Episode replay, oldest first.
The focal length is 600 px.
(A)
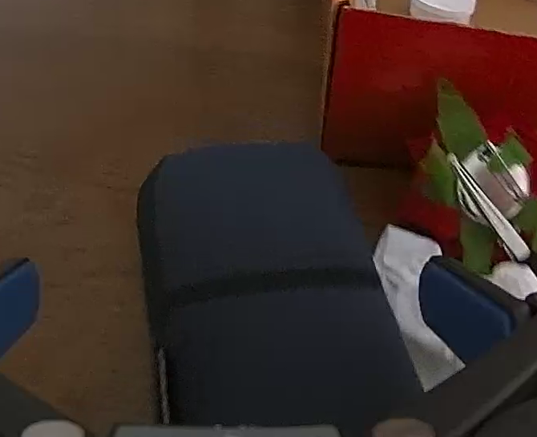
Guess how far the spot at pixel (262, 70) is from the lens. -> ~30.3 centimeters.
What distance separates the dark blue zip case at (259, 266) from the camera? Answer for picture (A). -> ~17.4 centimeters.
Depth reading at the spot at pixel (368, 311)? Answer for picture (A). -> ~16.9 centimeters.
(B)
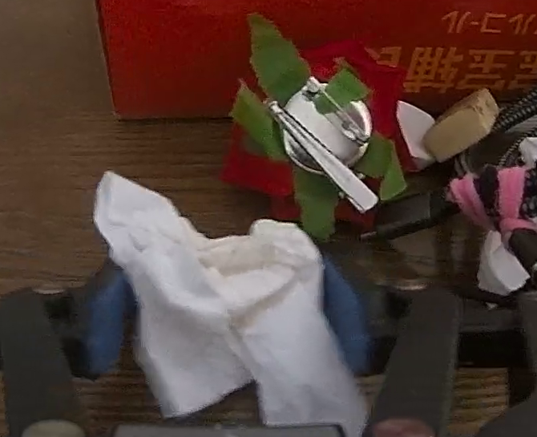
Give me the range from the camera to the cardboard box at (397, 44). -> ~20.0 centimeters.
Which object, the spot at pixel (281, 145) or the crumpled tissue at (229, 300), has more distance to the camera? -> The spot at pixel (281, 145).
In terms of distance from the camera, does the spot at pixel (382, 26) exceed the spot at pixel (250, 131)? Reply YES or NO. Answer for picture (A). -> NO.
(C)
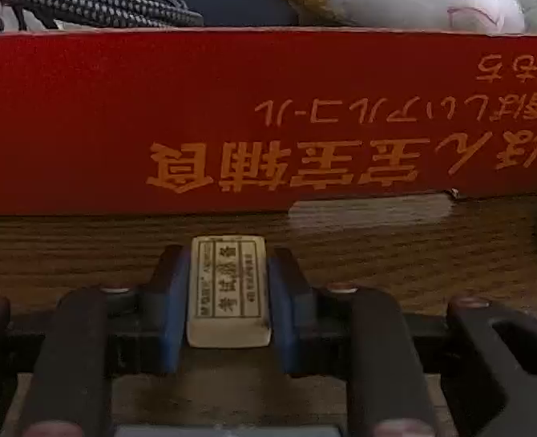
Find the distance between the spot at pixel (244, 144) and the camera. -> ~17.2 centimeters.
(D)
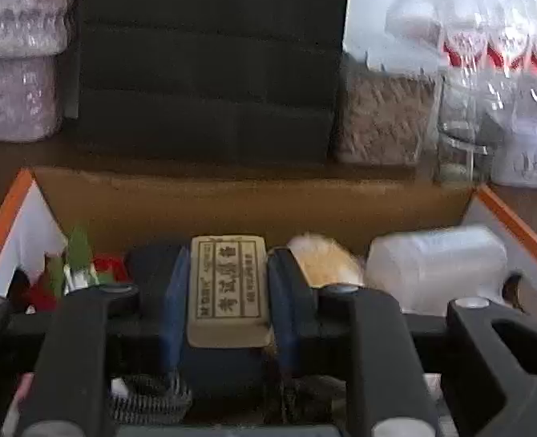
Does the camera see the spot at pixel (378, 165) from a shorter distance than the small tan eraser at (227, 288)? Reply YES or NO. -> NO.
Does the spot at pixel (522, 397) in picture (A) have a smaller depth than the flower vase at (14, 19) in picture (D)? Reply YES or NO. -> YES.
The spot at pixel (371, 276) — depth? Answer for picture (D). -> ~36.9 centimeters.
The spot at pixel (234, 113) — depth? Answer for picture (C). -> ~16.2 centimeters.
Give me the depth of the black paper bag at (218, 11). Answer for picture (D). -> ~54.5 centimeters.
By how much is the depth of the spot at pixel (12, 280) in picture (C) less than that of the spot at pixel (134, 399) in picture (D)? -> 6.5 centimeters.
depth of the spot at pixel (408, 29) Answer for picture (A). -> ~20.2 centimeters.
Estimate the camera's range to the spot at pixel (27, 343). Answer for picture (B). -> ~8.2 centimeters.
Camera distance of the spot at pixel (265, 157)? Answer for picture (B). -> ~18.4 centimeters.
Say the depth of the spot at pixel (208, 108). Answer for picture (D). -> ~58.4 centimeters.
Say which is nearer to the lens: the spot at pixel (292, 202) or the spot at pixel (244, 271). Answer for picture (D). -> The spot at pixel (244, 271).
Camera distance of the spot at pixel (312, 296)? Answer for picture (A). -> ~16.8 centimeters.
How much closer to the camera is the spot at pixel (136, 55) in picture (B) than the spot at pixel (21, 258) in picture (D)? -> 12.8 centimeters.
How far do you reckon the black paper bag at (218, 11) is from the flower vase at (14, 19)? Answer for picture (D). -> ~20.1 centimeters.
